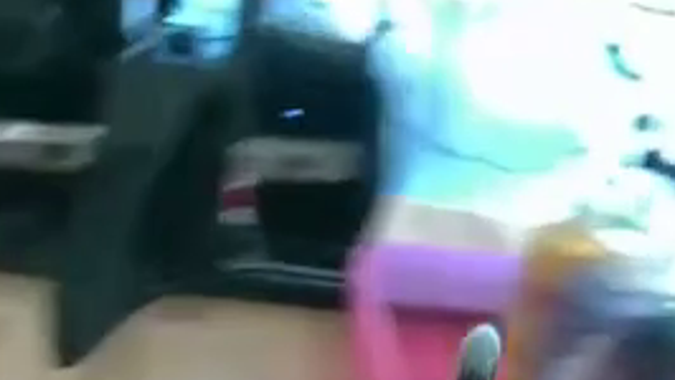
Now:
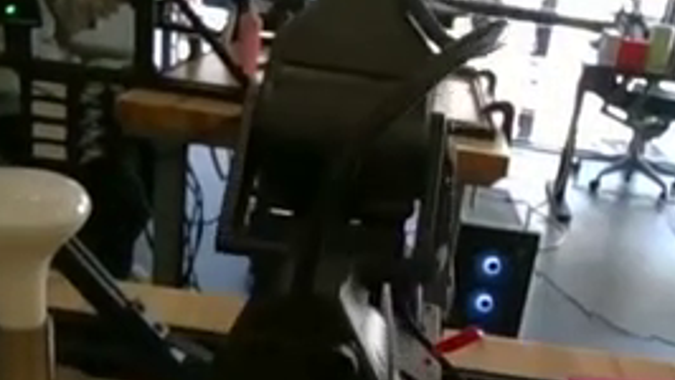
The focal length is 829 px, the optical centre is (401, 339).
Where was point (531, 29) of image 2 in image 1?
out of view
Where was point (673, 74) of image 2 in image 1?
out of view
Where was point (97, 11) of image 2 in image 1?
out of view
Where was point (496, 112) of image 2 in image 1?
out of view
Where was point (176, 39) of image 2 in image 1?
out of view
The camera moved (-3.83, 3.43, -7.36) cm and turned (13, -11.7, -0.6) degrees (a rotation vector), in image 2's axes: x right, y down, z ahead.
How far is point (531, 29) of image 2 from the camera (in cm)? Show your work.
Same point in image 1: out of view, so can't triangulate
Depth: about 399.3 cm
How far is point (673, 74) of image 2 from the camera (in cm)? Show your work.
Same point in image 1: out of view, so can't triangulate
Depth: about 375.0 cm
